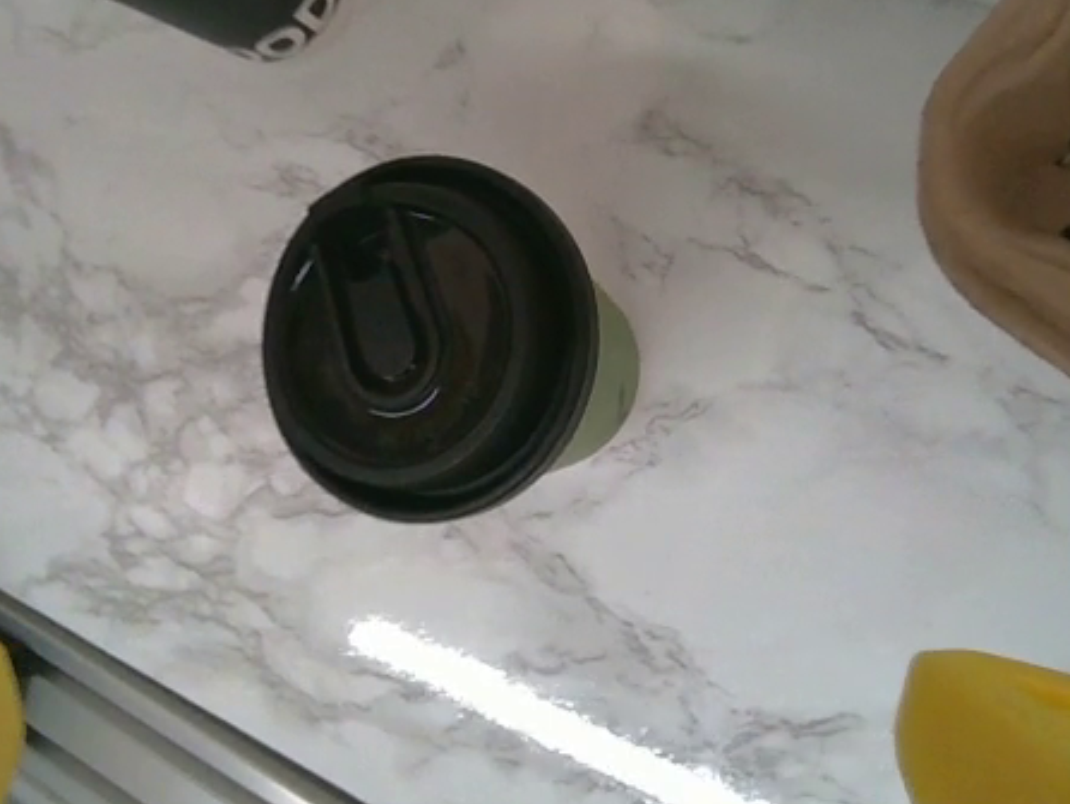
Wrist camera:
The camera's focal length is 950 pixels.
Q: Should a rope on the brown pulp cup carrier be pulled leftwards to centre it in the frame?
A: yes
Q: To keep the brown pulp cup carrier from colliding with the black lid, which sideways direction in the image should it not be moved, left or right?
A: left
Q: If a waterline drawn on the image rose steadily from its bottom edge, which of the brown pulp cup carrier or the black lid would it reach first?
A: the black lid
